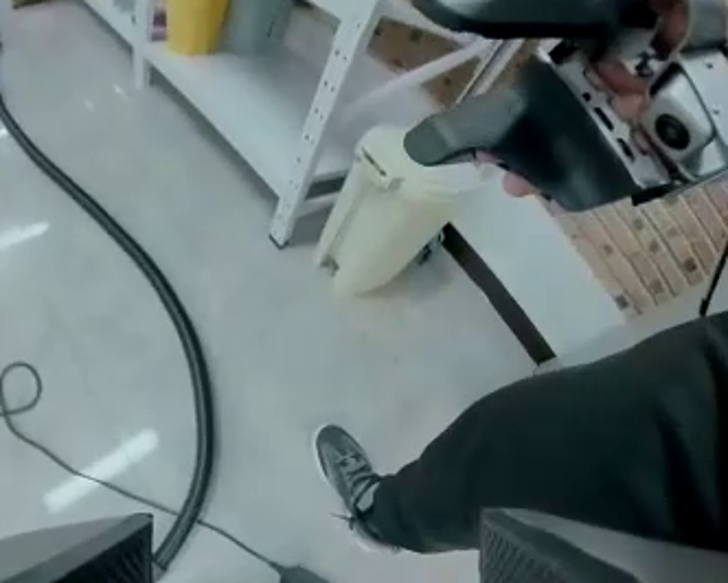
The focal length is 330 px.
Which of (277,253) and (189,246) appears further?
(277,253)

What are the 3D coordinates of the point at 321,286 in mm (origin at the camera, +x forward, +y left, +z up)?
(968, 123, 18)

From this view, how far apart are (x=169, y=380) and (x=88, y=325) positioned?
0.229 metres

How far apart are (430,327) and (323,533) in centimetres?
70.5

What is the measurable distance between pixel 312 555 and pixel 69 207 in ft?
3.555

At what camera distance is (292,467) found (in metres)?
0.654

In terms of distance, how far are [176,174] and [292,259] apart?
46.5 centimetres

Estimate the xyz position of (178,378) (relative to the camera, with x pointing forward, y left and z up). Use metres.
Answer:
(0.637, 0.403, -0.180)

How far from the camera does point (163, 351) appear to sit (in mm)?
650

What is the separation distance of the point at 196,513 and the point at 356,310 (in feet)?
2.233

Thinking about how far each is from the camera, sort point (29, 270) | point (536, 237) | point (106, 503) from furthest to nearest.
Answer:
point (536, 237)
point (29, 270)
point (106, 503)

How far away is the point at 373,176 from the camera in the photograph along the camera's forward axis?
0.677 meters

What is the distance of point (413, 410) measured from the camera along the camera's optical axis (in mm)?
885

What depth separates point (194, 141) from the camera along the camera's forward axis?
1050 mm

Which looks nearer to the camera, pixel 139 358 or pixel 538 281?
pixel 139 358

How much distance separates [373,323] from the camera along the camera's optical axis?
99.0cm

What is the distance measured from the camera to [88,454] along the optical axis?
46.0 cm

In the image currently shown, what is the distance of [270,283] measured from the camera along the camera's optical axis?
2.929ft

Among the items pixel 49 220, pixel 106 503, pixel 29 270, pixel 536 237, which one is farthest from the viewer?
pixel 536 237

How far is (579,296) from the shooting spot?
1047 mm

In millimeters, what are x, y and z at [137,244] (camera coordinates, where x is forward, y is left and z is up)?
(743, 570, 141)

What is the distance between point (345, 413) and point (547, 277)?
0.812m
